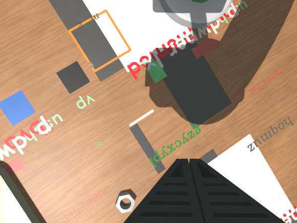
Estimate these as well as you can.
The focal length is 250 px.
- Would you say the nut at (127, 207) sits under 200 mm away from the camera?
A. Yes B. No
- B
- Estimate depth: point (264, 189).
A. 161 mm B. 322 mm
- B
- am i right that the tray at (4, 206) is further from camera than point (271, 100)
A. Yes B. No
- B
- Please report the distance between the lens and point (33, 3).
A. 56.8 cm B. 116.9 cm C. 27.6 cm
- C
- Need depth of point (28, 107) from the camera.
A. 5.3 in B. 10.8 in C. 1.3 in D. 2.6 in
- B
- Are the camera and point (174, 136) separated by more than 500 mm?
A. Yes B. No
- B
